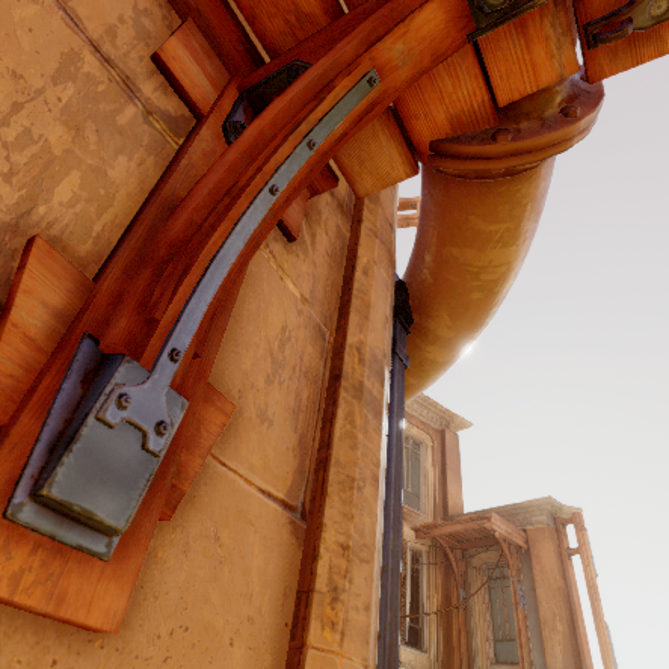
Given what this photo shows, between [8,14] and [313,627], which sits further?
[313,627]

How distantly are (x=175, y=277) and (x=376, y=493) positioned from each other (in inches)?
38.9

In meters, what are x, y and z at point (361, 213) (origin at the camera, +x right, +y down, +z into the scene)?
(0.12, -0.56, 2.22)

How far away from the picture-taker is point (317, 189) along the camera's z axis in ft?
6.10

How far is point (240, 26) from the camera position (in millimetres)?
1471

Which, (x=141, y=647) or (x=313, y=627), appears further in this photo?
(x=313, y=627)

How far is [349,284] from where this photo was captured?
1.96 metres

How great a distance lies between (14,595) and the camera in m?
0.65

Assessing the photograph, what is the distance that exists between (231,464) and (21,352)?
56 centimetres

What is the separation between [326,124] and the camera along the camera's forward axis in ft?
3.92

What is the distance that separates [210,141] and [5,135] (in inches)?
21.8

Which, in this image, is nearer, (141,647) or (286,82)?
(141,647)

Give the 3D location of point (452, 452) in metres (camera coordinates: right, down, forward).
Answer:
(4.29, 4.29, 18.13)

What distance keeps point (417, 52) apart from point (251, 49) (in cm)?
56

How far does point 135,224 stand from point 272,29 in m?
0.84

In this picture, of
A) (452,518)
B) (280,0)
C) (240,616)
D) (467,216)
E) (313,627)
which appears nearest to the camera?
(240,616)

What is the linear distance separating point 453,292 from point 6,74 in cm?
183

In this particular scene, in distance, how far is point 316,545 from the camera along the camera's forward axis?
1.29m

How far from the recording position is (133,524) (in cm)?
83

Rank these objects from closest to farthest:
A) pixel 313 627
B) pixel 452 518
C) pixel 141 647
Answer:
pixel 141 647 → pixel 313 627 → pixel 452 518

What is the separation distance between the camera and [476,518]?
46.7ft

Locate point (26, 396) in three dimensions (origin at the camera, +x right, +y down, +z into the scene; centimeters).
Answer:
(-49, 10, 75)

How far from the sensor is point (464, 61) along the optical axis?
1.46 meters
